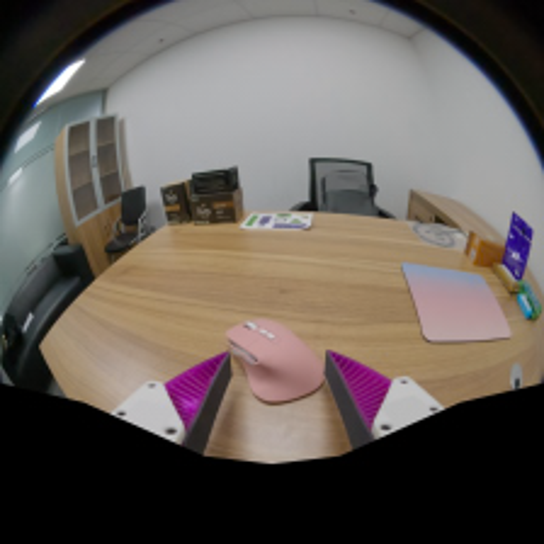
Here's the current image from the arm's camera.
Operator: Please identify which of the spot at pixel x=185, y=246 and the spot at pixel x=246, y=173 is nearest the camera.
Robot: The spot at pixel x=185, y=246
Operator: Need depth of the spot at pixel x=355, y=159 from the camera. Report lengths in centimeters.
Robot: Around 143.6 cm
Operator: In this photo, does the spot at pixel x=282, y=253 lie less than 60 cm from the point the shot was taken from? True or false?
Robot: True
